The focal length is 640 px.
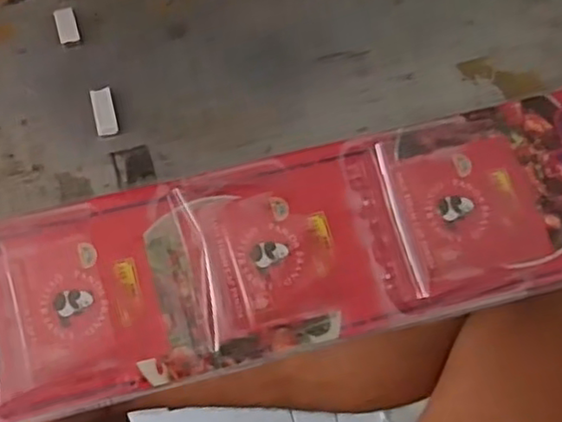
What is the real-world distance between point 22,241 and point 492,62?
30.1 cm

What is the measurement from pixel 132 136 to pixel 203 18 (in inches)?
3.78

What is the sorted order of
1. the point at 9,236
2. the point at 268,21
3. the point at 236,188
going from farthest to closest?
1. the point at 268,21
2. the point at 236,188
3. the point at 9,236

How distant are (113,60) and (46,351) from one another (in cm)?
18.0

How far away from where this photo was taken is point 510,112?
1.331 feet

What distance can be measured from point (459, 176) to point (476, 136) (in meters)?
0.03

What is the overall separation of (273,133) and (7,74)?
16.6 cm

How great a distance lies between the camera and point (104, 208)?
0.34 metres

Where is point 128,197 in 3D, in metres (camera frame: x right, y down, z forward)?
(-0.084, -0.008, 0.342)

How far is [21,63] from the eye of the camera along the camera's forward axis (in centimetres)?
37.6

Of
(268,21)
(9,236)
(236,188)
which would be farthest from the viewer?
(268,21)

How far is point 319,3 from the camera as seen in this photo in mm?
427

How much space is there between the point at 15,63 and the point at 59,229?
0.12 meters

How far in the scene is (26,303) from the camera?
318 millimetres

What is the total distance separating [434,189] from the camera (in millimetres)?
382

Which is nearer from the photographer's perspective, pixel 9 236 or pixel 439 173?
pixel 9 236

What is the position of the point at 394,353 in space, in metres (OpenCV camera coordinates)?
(0.091, 0.121, 0.569)

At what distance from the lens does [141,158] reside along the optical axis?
0.36 metres

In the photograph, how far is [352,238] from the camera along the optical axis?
365 mm

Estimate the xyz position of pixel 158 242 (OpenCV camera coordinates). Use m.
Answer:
(-0.067, 0.017, 0.340)

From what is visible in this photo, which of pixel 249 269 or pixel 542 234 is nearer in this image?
pixel 249 269

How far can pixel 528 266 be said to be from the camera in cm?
37.7
